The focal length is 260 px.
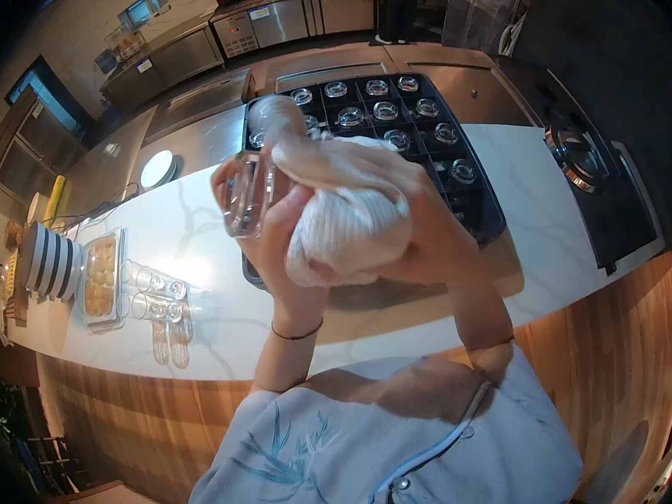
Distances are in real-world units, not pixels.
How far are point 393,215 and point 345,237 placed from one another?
0.97 inches

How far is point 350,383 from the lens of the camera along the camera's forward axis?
0.327 metres

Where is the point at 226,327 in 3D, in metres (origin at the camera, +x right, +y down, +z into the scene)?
(-0.256, 0.174, 0.548)

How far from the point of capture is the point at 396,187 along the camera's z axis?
0.408 feet

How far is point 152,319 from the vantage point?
0.580 m

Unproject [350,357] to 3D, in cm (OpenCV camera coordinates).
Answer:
(2.7, 21.3, 49.2)

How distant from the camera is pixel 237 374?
0.525 metres

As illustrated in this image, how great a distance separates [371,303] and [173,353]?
1.726 feet

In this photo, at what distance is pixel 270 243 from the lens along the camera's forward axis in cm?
13.4

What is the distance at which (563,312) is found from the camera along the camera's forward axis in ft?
4.048

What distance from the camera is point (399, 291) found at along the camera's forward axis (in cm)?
49.6

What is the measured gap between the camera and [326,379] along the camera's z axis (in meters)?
0.344

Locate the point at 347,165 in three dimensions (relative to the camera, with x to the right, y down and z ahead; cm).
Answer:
(0.5, -4.1, 11.9)

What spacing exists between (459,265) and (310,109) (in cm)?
56.4

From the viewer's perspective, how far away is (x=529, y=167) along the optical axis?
1.944ft
